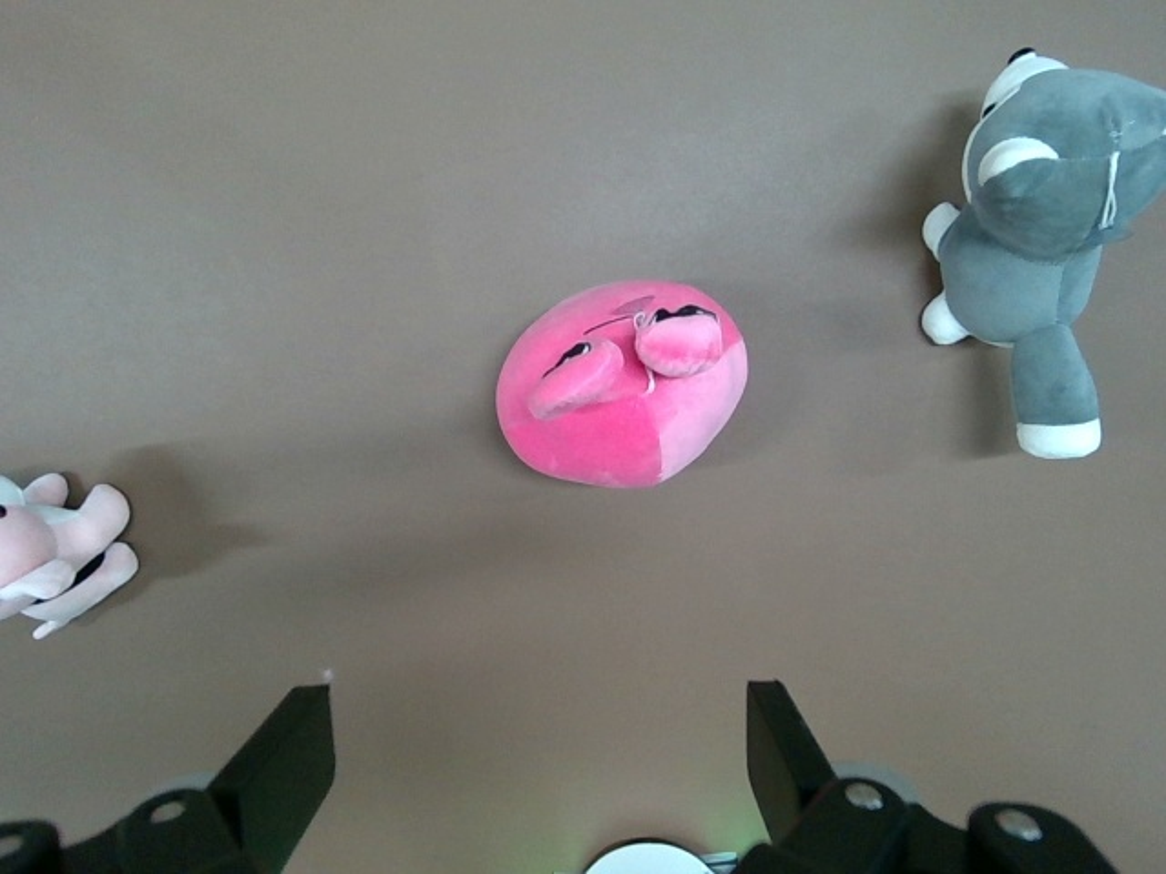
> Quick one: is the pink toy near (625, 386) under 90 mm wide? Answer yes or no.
No.
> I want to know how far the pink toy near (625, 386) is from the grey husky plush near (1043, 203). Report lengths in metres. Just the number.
0.279
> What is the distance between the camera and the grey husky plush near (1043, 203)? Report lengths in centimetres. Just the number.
42.7
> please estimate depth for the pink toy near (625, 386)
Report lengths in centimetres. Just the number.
44.1
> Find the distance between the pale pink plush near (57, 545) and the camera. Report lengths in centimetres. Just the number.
54.4
